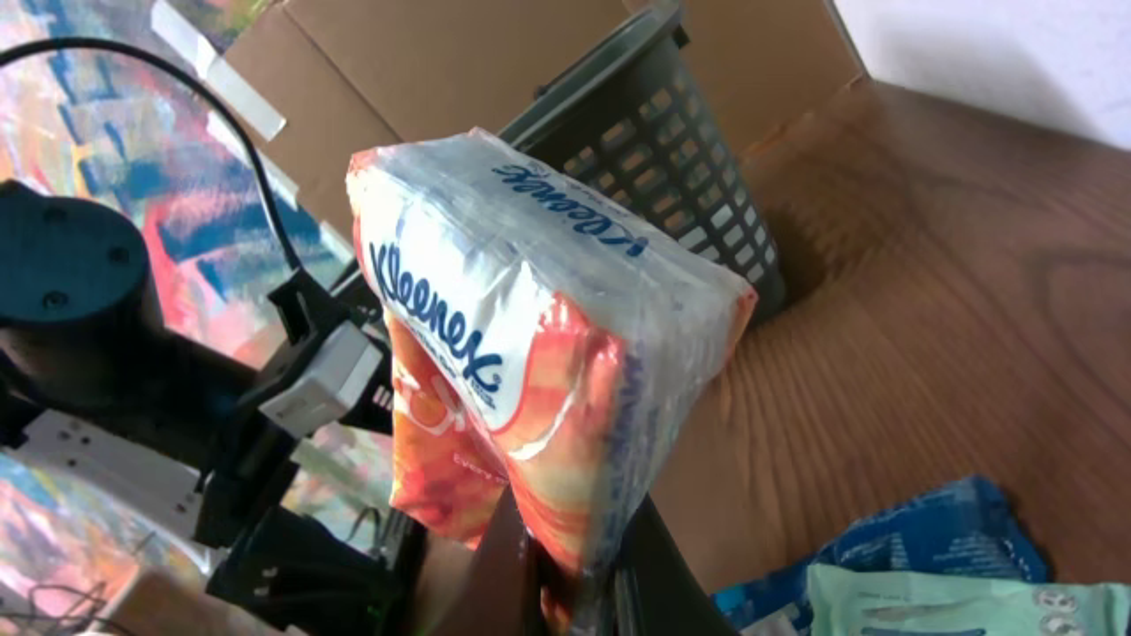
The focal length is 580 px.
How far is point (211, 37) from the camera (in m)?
0.871
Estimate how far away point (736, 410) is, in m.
0.486
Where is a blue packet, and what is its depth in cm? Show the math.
Pixel: (948, 532)
Endpoints: (722, 590), (1019, 527)
Apparent span = sqrt((1019 - 722)^2 + (590 - 527)^2) = 304 px
Actual span: about 15.5 cm
Depth = focal length * actual span / apparent span = 580 * 15.5 / 304 = 29.6 cm
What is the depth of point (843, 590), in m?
0.286
